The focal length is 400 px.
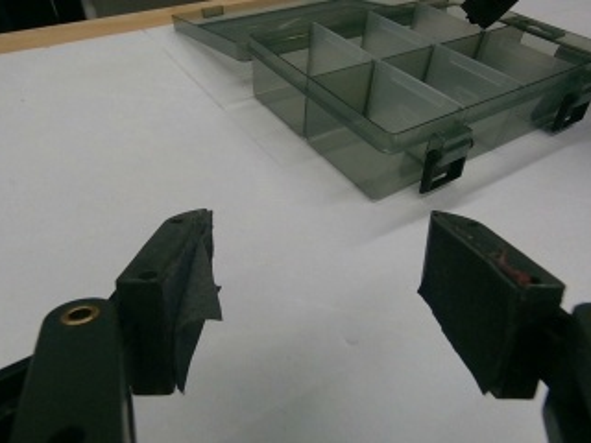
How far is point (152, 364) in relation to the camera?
0.236ft

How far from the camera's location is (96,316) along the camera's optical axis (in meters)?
0.065

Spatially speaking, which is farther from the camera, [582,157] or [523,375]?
[582,157]

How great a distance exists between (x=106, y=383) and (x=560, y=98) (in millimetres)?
392

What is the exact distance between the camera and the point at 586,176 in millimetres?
319

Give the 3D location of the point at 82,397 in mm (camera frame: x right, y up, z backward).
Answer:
(-27, -22, -49)

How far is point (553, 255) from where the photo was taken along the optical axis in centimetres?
25.9

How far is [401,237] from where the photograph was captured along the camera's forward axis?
26.0cm

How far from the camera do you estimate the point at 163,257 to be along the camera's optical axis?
76 millimetres

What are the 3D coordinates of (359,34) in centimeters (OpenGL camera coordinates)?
(6.5, 19.2, -41.3)

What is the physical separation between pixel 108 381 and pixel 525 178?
33.4 cm

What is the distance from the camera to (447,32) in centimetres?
39.3

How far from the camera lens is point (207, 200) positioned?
0.889ft

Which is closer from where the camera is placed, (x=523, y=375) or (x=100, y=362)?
(x=100, y=362)

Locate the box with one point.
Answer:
(368, 170)

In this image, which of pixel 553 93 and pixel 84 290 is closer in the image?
pixel 84 290

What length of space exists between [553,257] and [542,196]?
0.199ft

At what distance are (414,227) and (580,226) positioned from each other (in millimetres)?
116
